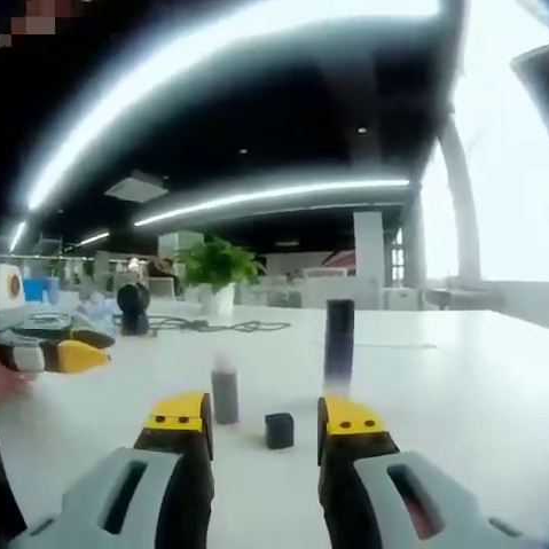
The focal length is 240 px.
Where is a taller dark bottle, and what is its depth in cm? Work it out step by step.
Pixel: (339, 340)
Edge pixels: (324, 343), (353, 344)
Apparent span = √((353 - 324)² + (344 - 343)²) = 29 px
Physical span ≈ 3.1 cm
Depth = focal length × physical span / apparent span = 240 × 3.1 / 29 = 25.7 cm
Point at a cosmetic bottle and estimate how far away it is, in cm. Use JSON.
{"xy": [225, 394], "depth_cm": 21.8}
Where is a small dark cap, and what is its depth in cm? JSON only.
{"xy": [280, 430], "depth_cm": 17.8}
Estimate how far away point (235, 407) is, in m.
0.222
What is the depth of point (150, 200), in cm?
402.4
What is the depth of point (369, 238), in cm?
466.9
